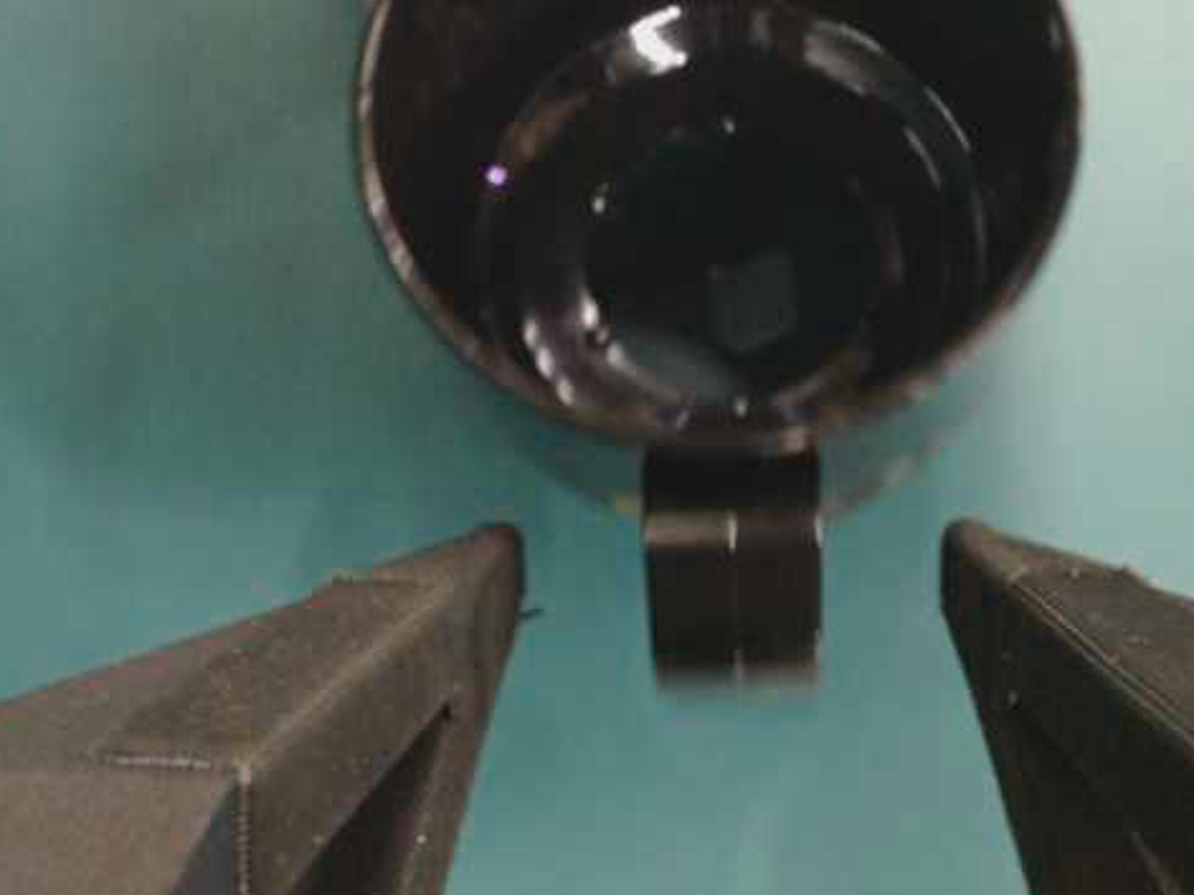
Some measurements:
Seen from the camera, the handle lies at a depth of 15 cm.
